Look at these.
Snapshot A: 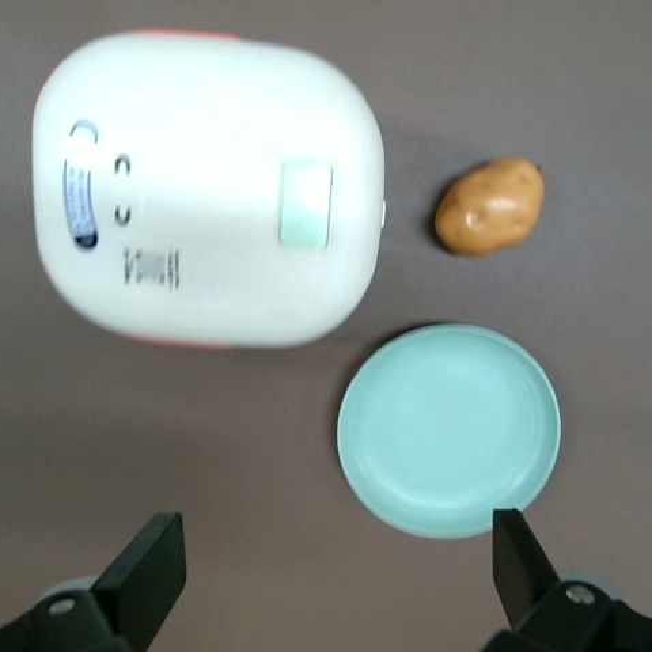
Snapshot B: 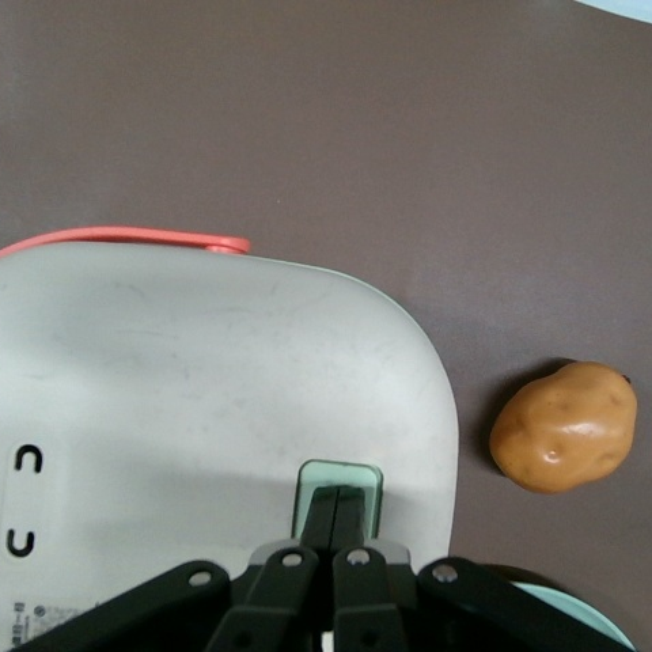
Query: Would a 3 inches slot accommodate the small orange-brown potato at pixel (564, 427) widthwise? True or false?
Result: True
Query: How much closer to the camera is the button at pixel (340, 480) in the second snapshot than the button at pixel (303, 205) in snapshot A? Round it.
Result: 4 inches
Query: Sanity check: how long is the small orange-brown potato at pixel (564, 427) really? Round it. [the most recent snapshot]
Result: 4 inches
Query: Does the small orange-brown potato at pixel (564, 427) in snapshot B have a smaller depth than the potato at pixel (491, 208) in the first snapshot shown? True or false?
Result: True
